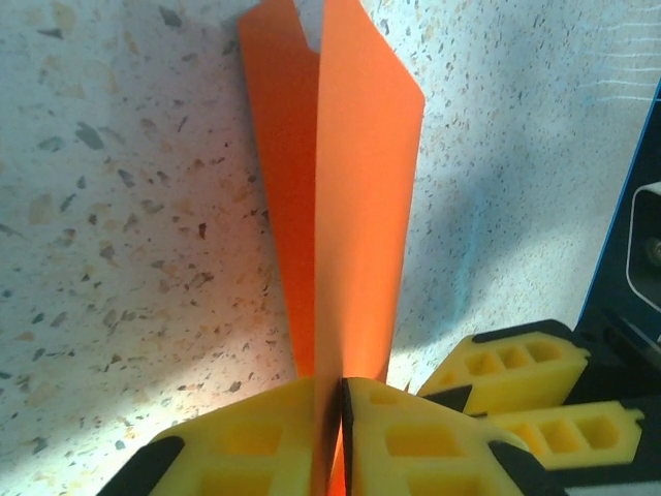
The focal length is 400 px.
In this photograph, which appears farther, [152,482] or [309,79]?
[309,79]

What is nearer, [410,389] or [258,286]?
[258,286]

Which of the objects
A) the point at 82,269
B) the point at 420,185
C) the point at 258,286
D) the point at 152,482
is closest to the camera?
the point at 152,482

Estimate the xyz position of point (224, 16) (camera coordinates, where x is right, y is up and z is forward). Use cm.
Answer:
(-2.1, 4.7, 8.0)

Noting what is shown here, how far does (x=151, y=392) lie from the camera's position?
0.094 meters

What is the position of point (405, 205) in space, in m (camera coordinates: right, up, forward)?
(0.027, 0.015, 0.146)

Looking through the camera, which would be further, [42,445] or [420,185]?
[420,185]

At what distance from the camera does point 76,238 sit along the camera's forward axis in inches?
2.87

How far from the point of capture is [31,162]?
6.5cm

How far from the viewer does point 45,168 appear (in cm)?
6.6

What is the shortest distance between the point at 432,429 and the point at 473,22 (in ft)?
0.465

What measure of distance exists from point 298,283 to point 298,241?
0.013 metres

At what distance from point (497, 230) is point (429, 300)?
69 mm

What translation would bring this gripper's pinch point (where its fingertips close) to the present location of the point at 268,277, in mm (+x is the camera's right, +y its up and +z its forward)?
(-18, 26, 17)

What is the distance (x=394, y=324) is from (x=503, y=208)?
0.102 metres

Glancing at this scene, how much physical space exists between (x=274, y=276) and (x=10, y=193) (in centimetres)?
6.2

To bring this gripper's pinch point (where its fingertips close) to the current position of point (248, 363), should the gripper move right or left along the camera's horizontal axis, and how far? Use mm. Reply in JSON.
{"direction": "left", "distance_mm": 25}

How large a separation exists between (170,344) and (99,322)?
0.059 feet

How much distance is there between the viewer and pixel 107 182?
0.243 ft

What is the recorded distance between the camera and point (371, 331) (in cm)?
13.4

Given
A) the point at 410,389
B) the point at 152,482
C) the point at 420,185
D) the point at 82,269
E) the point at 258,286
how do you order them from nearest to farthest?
1. the point at 152,482
2. the point at 82,269
3. the point at 258,286
4. the point at 420,185
5. the point at 410,389

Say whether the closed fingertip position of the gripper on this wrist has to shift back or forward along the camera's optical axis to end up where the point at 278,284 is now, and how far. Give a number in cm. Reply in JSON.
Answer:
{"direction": "forward", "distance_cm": 2.0}

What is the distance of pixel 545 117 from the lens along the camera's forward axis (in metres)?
0.227

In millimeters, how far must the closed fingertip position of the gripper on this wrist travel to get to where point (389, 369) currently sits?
91

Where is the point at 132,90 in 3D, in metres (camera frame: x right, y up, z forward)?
(-0.036, 0.028, 0.072)

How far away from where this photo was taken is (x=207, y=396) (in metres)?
0.107

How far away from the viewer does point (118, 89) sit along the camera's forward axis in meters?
0.071
